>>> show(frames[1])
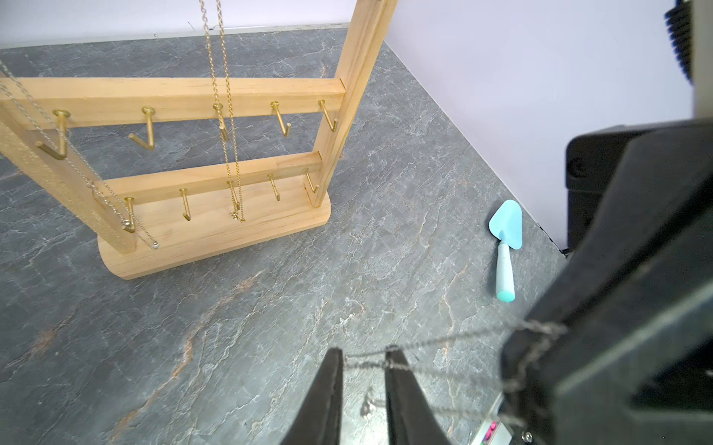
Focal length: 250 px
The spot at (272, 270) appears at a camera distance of 31.2 cm.
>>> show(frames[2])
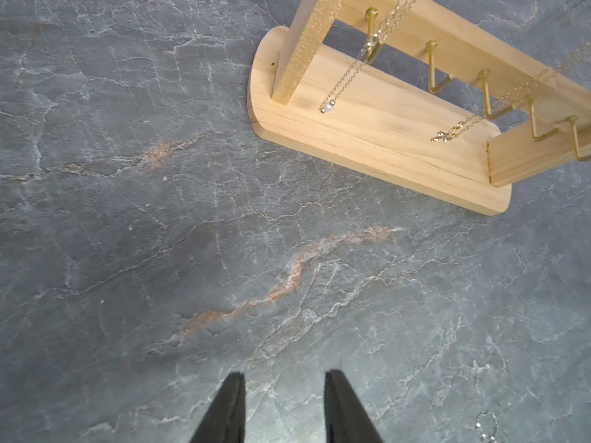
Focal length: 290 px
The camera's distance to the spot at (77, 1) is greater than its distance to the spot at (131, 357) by 3.2 cm.
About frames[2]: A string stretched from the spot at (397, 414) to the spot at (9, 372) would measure 22.4 cm.
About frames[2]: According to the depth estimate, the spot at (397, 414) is 20.0 cm from the camera.
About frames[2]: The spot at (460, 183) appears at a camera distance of 26.0 cm.
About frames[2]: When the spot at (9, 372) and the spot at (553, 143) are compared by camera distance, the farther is the spot at (553, 143).
